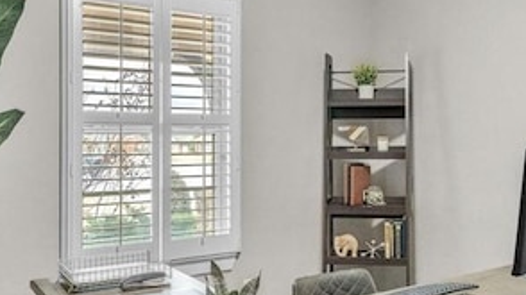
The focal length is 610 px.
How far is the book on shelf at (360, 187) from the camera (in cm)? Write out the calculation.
Opposite edges: (358, 163), (358, 206)
Real size ≈ 28.6 cm
Size in the image = 206 - 163 = 43 px
Depth = focal length · real size / size in the image = 610 · 28.6 / 43 = 405.7 cm
